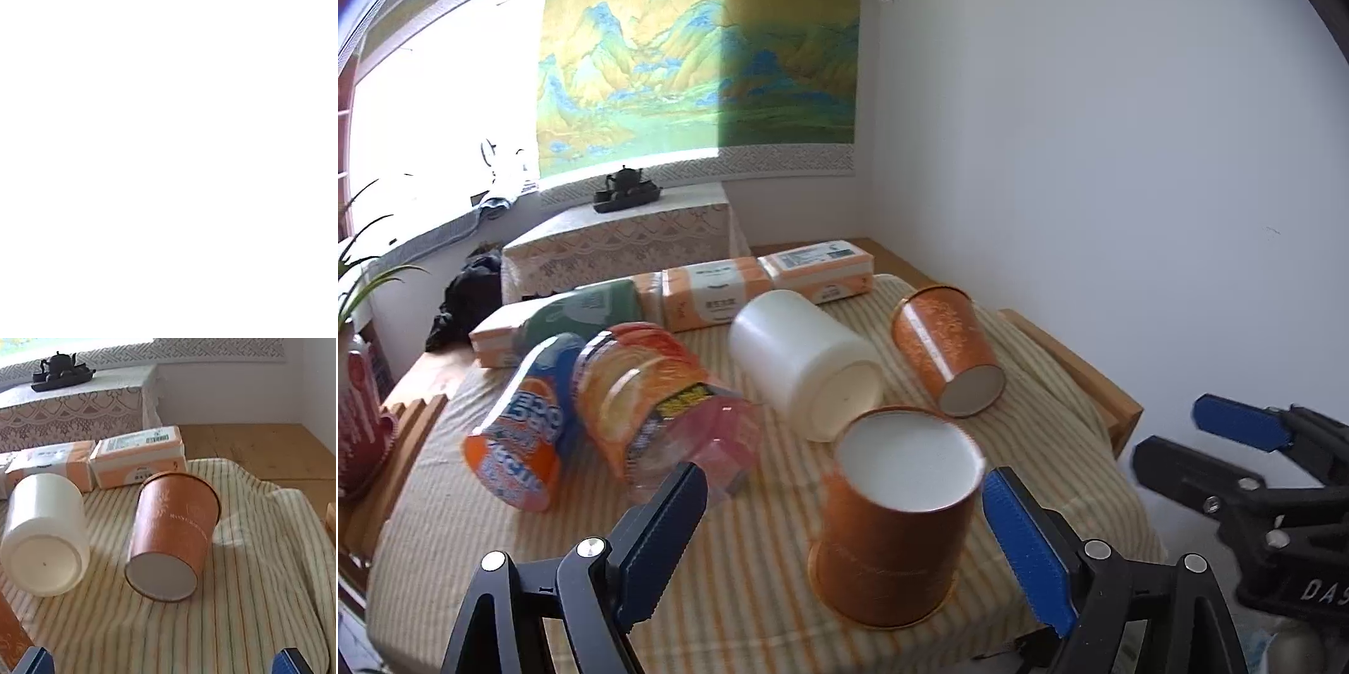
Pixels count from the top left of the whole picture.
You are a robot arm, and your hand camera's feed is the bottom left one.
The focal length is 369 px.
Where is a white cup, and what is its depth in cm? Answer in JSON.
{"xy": [47, 542], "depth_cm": 26.4}
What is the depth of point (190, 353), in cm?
156.4
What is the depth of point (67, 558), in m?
0.276
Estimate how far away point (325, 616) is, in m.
0.271
